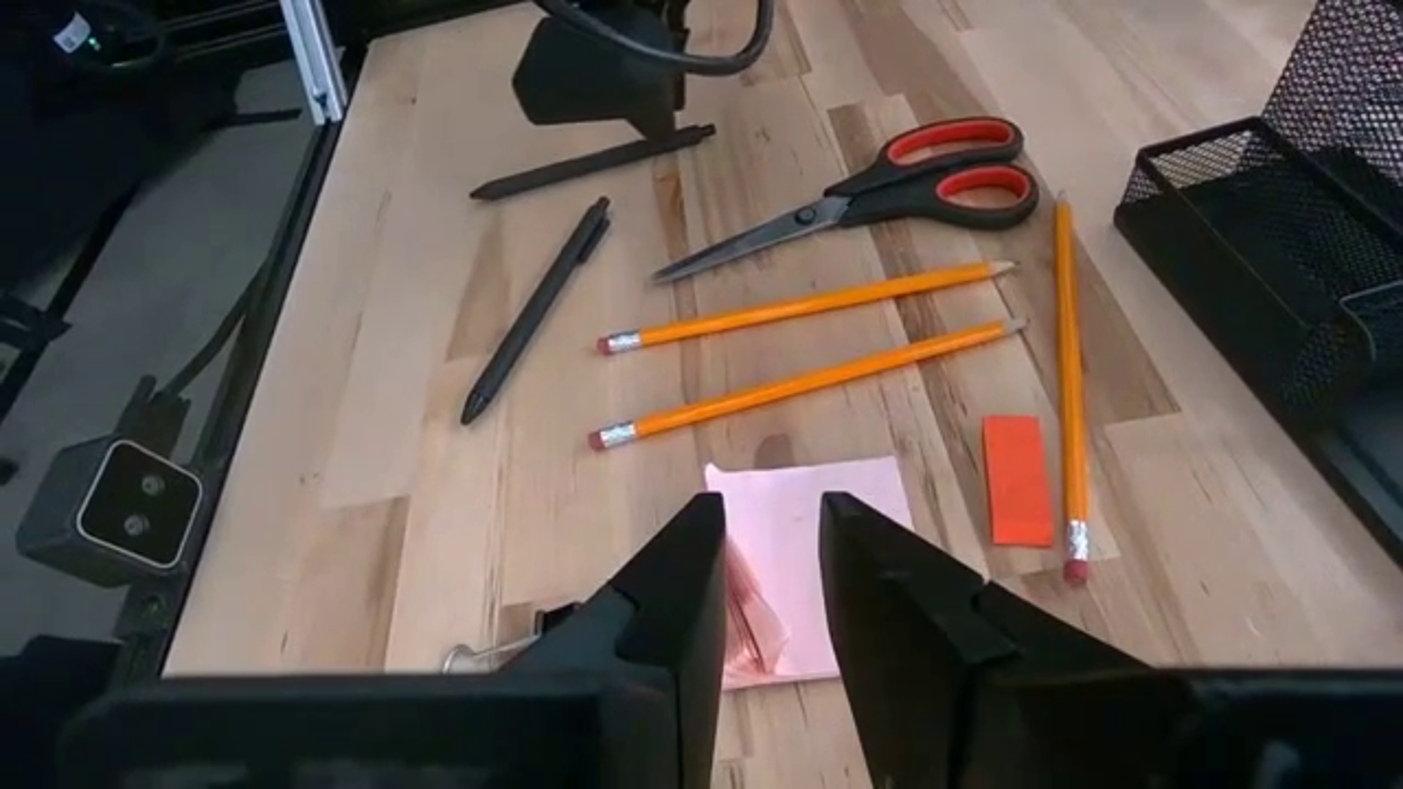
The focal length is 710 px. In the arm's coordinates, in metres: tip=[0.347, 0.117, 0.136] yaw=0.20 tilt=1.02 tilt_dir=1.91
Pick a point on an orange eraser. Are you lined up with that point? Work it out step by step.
Orange eraser: at (1016, 472)
Going straight down, the gripper lands at: (851, 724)
Offset right in the picture ≈ 0.068 m
Offset up in the picture ≈ 0.081 m
Picture right, in the arm's axes = (cos(yaw), sin(yaw)) = (cos(0.20), sin(0.20)) = (0.980, 0.199)
Picture up, in the arm's axes = (-sin(yaw), cos(yaw)) = (-0.199, 0.980)
Move = offset right × picture right + offset up × picture up = 0.068 × (0.980, 0.199) + 0.081 × (-0.199, 0.980) = (0.051, 0.093) m
New position = tip + move = (0.347, 0.117) + (0.051, 0.093) = (0.398, 0.210) m
Distance to move = √(0.051² + 0.093²) = 0.106 m
Lined up (within 0.02 m)? 0.106 ≥ 0.02, so no
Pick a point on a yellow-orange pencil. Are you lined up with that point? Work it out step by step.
Yellow-orange pencil: at (987, 332)
Going straight down, the gripper lands at: (851, 724)
Offset right in the picture ≈ 0.072 m
Offset up in the picture ≈ 0.146 m
Picture right, in the arm's axes = (cos(yaw), sin(yaw)) = (cos(0.20), sin(0.20)) = (0.980, 0.199)
Picture up, in the arm's axes = (-sin(yaw), cos(yaw)) = (-0.199, 0.980)
Move = offset right × picture right + offset up × picture up = 0.072 × (0.980, 0.199) + 0.146 × (-0.199, 0.980) = (0.042, 0.157) m
New position = tip + move = (0.347, 0.117) + (0.042, 0.157) = (0.389, 0.274) m
Distance to move = √(0.042² + 0.157²) = 0.163 m
Lined up (within 0.02 m)? 0.163 ≥ 0.02, so no
